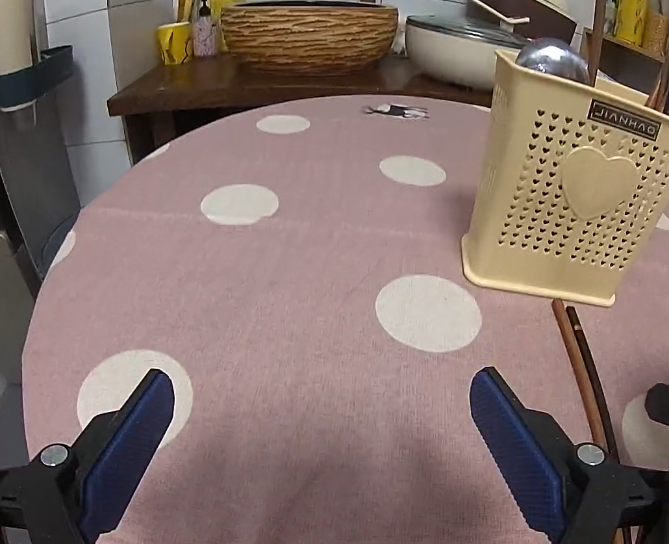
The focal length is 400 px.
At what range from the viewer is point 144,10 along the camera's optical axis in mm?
712

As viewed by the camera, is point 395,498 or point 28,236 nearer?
point 395,498

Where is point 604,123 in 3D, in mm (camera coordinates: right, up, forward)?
(155, 83, 178)

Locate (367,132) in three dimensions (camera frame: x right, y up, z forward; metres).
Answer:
(0.042, 0.176, 0.484)

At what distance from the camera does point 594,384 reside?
0.665 feet

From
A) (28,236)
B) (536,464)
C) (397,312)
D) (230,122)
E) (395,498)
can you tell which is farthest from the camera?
(28,236)

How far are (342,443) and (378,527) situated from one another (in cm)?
4.7

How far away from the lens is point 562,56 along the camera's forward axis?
0.567 ft

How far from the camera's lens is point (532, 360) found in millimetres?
225

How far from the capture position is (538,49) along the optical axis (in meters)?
0.18

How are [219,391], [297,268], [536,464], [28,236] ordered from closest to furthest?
[536,464] < [219,391] < [297,268] < [28,236]

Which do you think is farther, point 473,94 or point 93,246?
point 473,94

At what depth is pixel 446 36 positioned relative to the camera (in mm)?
632

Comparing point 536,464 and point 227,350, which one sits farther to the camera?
point 227,350

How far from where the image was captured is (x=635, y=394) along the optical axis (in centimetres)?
19.9

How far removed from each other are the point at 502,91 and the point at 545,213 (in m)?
0.08

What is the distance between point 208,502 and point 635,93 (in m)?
0.37

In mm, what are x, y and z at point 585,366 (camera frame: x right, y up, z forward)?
(160, -61, 213)

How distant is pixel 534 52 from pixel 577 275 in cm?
15.9

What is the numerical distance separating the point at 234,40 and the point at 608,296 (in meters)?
0.74

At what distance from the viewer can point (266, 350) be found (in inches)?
8.88

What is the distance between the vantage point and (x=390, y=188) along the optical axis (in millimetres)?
375

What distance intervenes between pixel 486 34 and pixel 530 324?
657 millimetres
